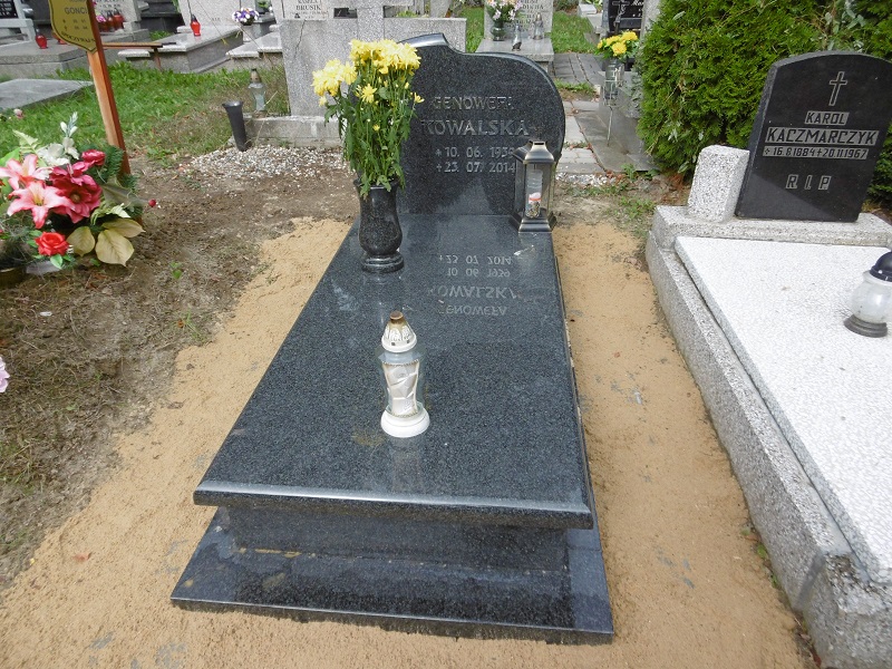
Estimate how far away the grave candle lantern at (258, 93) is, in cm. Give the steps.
Endpoints: (252, 69), (264, 112)
True size ≈ 33.5 cm
Size in the image = √((264 − 252)² + (112 − 69)²) = 45 px
Focal length ≈ 620 px
Distance = focal length × true size ÷ size in the image = 620 × 33.5 ÷ 45 = 461.6 cm
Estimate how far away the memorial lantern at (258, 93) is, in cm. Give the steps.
Endpoints: (251, 69), (264, 112)
True size ≈ 33.5 cm
Size in the image = √((264 − 251)² + (112 − 69)²) = 45 px
Distance = focal length × true size ÷ size in the image = 620 × 33.5 ÷ 45 = 461.6 cm
